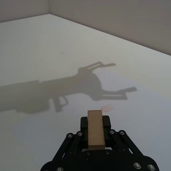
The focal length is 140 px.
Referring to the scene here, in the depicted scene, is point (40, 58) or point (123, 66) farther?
point (40, 58)

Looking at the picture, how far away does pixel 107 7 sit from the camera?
0.487 metres

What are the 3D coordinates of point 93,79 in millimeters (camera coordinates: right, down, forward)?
(18, -13, 321)

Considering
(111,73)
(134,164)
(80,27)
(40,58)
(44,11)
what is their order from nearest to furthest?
(134,164) < (111,73) < (40,58) < (80,27) < (44,11)

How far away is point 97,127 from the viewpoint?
153 mm

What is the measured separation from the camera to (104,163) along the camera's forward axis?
100 millimetres

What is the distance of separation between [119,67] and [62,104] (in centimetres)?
17.5

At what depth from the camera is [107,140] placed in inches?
5.58

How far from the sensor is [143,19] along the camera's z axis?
0.418m

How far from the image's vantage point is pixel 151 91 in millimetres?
288

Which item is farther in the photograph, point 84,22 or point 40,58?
point 84,22

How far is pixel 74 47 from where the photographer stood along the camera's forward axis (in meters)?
0.438

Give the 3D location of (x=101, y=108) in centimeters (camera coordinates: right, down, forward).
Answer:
(3.0, 4.3, 26.0)

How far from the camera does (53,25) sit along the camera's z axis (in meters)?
0.595

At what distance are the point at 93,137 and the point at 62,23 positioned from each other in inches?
22.64

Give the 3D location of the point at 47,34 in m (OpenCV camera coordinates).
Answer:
(-0.136, -0.185, 0.513)

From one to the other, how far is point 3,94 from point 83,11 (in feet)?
1.502

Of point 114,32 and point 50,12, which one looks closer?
point 114,32

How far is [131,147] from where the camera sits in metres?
0.124

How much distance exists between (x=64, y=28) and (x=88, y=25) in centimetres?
10.6

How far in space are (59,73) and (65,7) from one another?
1.463 ft

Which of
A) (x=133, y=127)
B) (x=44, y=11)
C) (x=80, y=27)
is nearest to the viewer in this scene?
(x=133, y=127)
